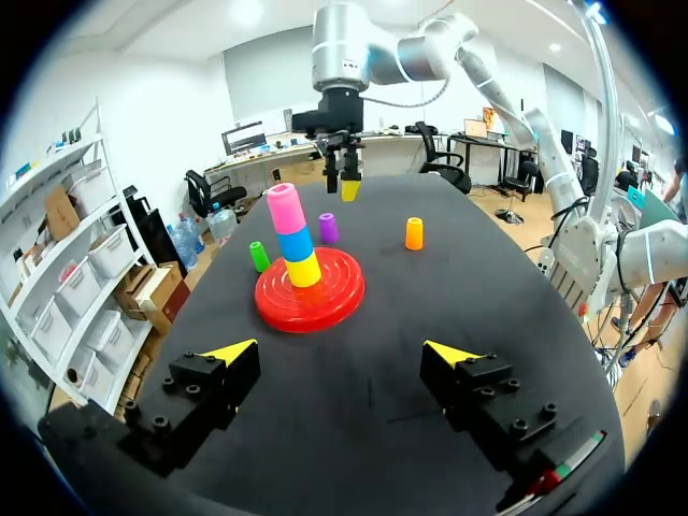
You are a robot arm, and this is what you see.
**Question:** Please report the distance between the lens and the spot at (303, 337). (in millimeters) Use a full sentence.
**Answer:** Along the camera's viewing axis, the spot at (303, 337) is 284 mm out.

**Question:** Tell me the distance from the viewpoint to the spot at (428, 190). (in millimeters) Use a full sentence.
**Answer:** The camera is separated from the spot at (428, 190) by 723 mm.

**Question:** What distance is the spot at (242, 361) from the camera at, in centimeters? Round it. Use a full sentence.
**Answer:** The camera sees the spot at (242, 361) at a depth of 9 cm.

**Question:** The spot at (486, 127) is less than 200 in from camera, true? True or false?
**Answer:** True.

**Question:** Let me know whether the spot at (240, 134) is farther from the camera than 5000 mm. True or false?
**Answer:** False.

